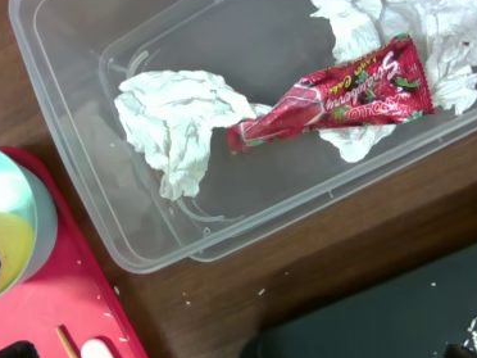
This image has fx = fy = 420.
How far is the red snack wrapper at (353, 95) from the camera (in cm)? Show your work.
True span ≈ 13.3 cm
Edge pixels: (229, 137), (423, 72)
Span in pixels = √((423 - 229)² + (137 - 72)²) = 205 px
Depth = focal length · true span / span in pixels = 420 · 13.3 / 205 = 27.2 cm
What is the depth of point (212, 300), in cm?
31.5
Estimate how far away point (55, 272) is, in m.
0.335
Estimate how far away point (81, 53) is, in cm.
29.8
